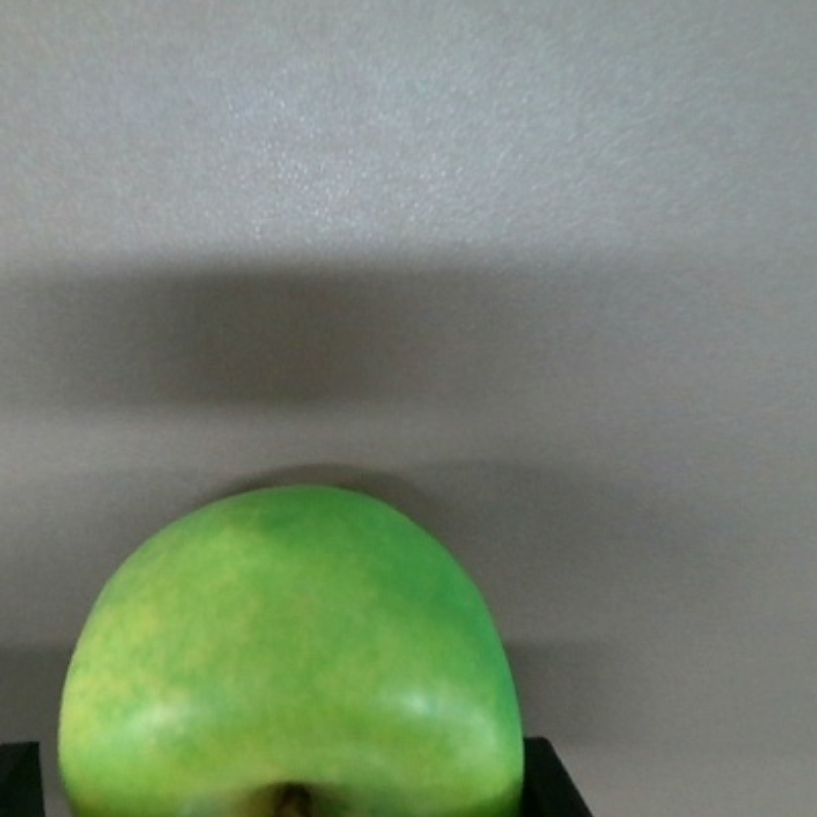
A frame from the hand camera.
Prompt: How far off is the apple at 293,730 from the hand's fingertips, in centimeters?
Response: 5.9 cm away.

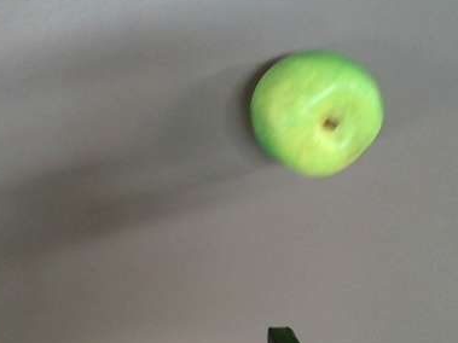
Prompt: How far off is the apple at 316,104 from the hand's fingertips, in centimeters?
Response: 18.9 cm away.

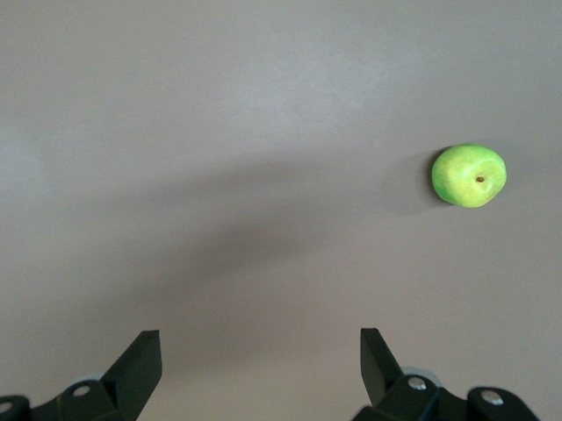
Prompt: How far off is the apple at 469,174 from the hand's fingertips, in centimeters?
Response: 35.5 cm away.

